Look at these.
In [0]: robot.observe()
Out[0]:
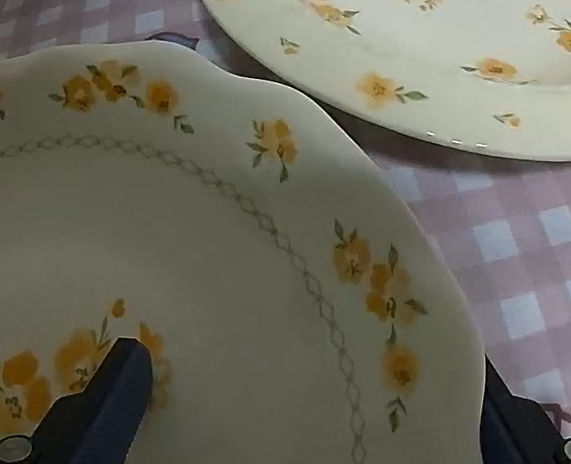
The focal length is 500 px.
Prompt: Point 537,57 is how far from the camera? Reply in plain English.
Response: Depth: 16.3 centimetres.

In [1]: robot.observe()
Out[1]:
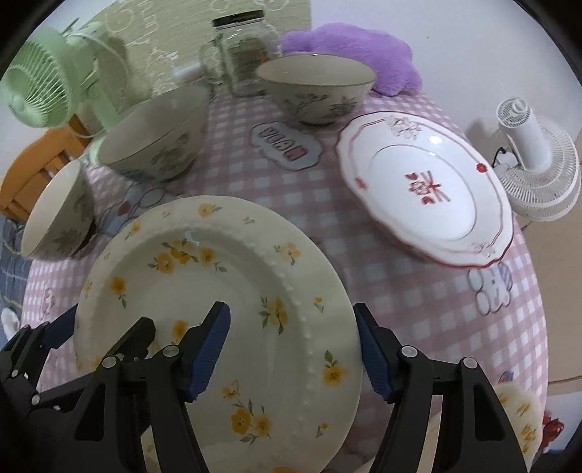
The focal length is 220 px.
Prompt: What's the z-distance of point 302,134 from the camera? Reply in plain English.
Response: Close to 21.8 centimetres.

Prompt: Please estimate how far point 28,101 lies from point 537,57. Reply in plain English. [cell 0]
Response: Approximately 17.7 centimetres.

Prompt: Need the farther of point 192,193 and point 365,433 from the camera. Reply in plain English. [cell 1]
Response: Point 192,193 is deeper.

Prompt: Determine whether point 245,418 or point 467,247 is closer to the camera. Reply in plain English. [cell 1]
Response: Looks like point 245,418.

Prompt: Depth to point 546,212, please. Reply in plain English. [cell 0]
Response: I'd say 14.4 centimetres.

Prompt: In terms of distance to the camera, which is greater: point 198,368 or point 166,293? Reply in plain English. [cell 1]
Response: That would be point 166,293.

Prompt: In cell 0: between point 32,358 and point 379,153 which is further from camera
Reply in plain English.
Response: Point 379,153 sits farther back.

